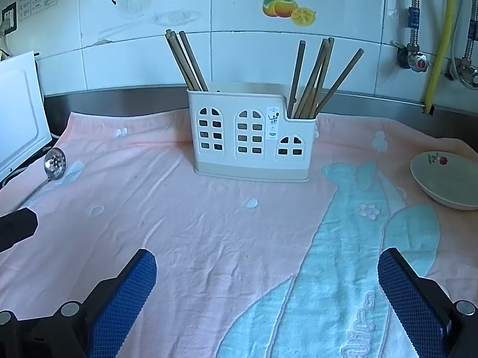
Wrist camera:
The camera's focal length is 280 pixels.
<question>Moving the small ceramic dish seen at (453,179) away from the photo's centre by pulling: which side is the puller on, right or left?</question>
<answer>Right</answer>
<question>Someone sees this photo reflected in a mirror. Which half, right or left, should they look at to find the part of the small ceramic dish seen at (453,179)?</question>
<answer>Left</answer>
